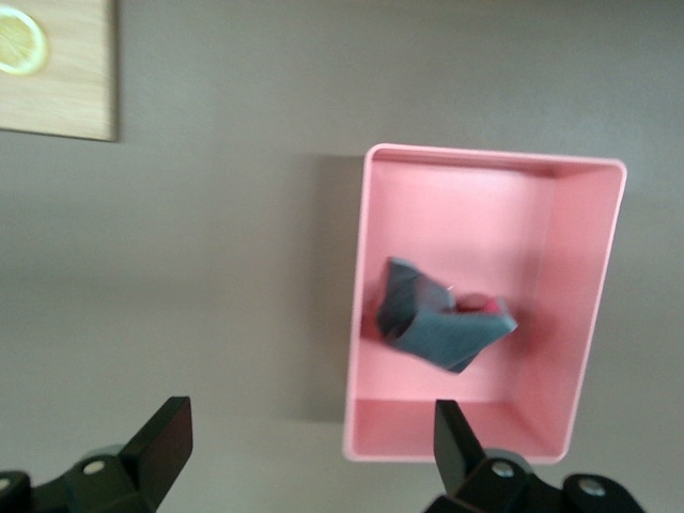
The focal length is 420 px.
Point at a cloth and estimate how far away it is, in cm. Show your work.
Position in the image: (440, 326)
Edge pixels: (383, 298), (492, 342)
Size in pixels = √((492 − 383)² + (342 − 298)²) = 118 px
Real size ≈ 12.1 cm
Distance from the camera = focal length × real size / size in pixels = 420 × 12.1 / 118 = 43.1 cm
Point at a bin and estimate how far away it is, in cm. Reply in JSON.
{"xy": [588, 278], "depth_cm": 42.6}
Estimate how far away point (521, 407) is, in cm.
52.8
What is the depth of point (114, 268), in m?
0.474
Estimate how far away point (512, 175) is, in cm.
47.8
